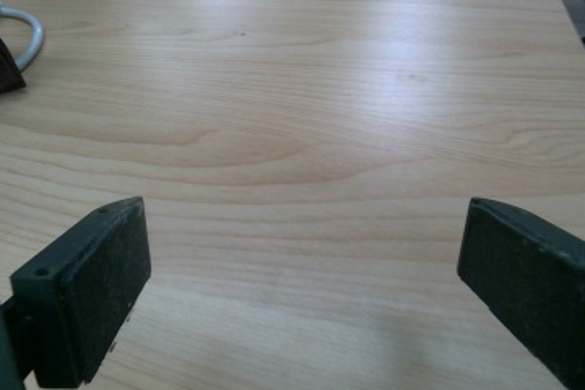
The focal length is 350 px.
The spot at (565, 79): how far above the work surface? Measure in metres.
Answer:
~0.000 m.
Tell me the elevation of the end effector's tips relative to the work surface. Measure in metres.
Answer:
~0.031 m.
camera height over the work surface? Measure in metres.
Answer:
~0.127 m.
